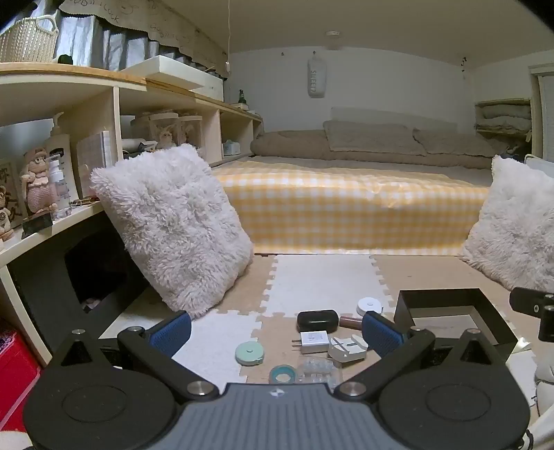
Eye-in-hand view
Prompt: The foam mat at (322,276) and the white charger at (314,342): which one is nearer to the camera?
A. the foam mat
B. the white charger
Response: B.

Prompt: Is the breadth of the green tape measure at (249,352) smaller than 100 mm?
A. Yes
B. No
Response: A.

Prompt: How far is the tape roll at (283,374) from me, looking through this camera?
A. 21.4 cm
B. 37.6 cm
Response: B.

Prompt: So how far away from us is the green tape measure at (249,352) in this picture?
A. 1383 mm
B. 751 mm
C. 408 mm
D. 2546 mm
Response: C.

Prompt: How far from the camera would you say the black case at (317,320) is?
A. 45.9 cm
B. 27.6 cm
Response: A.

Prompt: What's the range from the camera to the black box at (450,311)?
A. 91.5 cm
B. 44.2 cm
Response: B.

